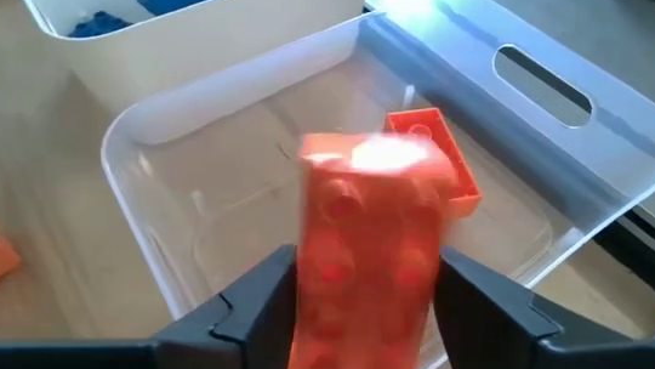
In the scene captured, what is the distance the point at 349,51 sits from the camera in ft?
0.98

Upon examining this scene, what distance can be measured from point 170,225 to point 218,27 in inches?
4.33

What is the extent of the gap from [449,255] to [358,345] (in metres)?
0.03

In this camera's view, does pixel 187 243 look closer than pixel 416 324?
No

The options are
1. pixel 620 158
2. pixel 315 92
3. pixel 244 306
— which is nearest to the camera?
pixel 244 306

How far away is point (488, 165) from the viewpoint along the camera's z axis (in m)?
0.24

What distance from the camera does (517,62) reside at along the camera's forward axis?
0.22 metres

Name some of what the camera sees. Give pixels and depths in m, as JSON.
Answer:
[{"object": "orange block", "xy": [366, 265], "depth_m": 0.087}]

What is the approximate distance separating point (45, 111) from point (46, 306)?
14.0 centimetres

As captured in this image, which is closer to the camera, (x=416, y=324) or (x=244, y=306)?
(x=244, y=306)

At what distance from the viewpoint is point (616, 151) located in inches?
7.11

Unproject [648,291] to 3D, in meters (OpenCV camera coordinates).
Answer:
(0.166, 0.056, 0.199)

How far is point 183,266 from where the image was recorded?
202mm

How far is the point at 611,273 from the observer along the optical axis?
0.20 meters

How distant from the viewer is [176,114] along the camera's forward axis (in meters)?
0.24

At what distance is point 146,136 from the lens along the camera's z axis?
242 millimetres

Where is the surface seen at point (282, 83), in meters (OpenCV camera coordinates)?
(-0.031, -0.070, 0.274)

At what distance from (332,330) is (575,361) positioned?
0.05 metres
